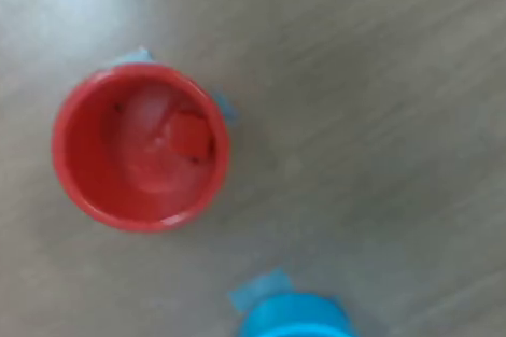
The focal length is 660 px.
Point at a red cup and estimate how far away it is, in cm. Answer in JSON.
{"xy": [140, 146], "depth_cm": 42.8}
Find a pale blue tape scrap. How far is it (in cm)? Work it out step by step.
Pixel: (267, 284)
Edge pixels: (231, 303), (288, 277)
Span in the image = √((288 - 231)² + (303 - 277)²) = 63 px
Real span ≈ 4.4 cm
Depth = focal length · real span / span in the image = 660 · 4.4 / 63 = 46.1 cm
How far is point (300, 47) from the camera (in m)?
0.425
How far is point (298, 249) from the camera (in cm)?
45.8
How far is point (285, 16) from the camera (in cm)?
42.0
